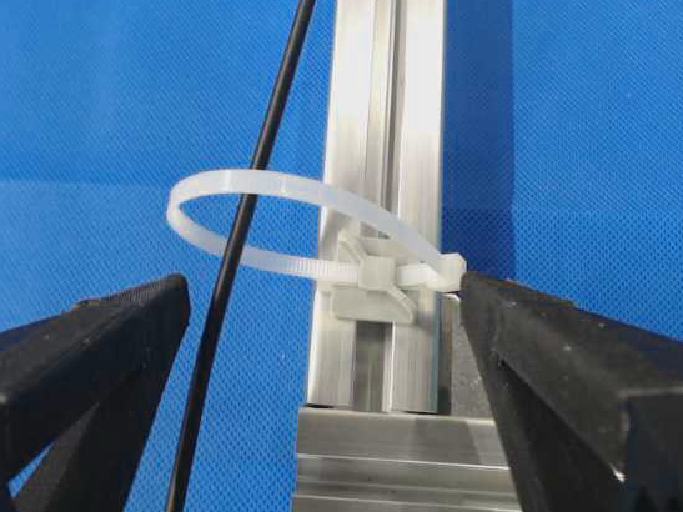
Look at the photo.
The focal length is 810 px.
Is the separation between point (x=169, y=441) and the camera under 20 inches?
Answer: yes
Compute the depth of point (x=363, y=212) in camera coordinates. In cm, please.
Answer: About 14.9 centimetres.
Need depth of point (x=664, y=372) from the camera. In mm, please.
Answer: Depth: 89 millimetres.
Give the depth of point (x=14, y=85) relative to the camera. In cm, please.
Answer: Somewhere near 24.1 centimetres.
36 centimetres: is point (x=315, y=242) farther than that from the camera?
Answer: no
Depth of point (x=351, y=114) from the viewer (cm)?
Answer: I'd estimate 20.6 centimetres.
